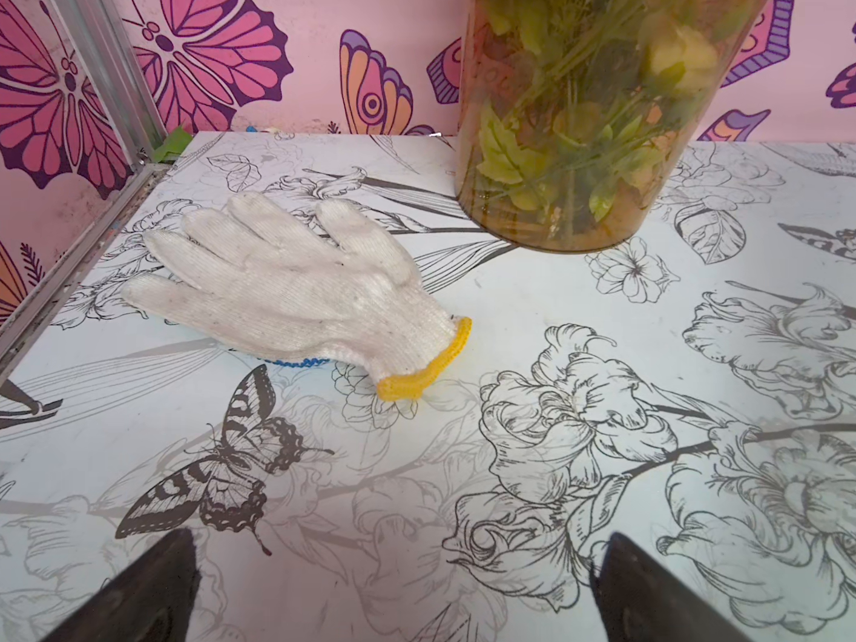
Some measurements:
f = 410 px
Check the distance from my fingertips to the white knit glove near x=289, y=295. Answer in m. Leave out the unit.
0.175
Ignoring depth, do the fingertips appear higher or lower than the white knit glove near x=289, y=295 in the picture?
lower
